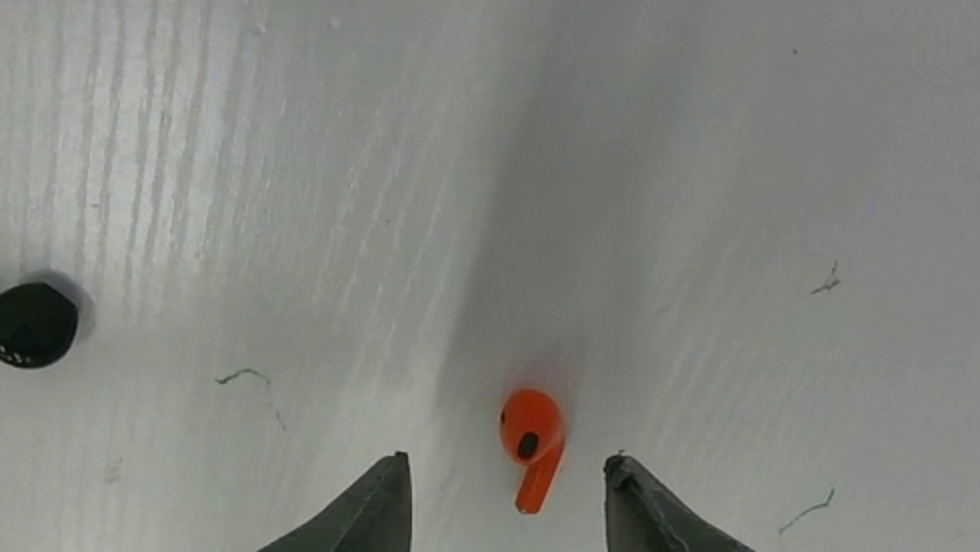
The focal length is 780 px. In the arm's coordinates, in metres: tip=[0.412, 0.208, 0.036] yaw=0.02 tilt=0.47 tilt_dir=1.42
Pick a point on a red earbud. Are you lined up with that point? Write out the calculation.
Red earbud: at (529, 419)
Spot straight below the gripper: (502, 435)
Offset right in the picture ≈ 0.005 m
Offset up in the picture ≈ 0.004 m
Picture right, in the arm's axes = (cos(yaw), sin(yaw)) = (cos(0.02), sin(0.02)) = (1.000, 0.020)
Picture up, in the arm's axes = (-sin(yaw), cos(yaw)) = (-0.020, 1.000)
Move = offset right × picture right + offset up × picture up = 0.005 × (1.000, 0.020) + 0.004 × (-0.020, 1.000) = (0.005, 0.004) m
Goal = tip + move = (0.412, 0.208) + (0.005, 0.004) = (0.417, 0.212) m
Length of the move = √(0.005² + 0.004²) = 0.006 m
Lined up (within 0.02 m)? 0.006 < 0.02, so yes
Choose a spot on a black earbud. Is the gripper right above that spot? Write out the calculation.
Black earbud: at (27, 325)
Spot straight below the gripper: (502, 435)
Offset right in the picture ≈ -0.090 m
Offset up in the picture ≈ 0.027 m
Picture right, in the arm's axes = (cos(yaw), sin(yaw)) = (cos(0.02), sin(0.02)) = (1.000, 0.020)
Picture up, in the arm's axes = (-sin(yaw), cos(yaw)) = (-0.020, 1.000)
Move = offset right × picture right + offset up × picture up = -0.090 × (1.000, 0.020) + 0.027 × (-0.020, 1.000) = (-0.091, 0.025) m
Goal = tip + move = (0.412, 0.208) + (-0.091, 0.025) = (0.321, 0.233) m
Length of the move = √((-0.091)² + 0.025²) = 0.094 m
Lined up (within 0.02 m)? 0.094 ≥ 0.02, so no
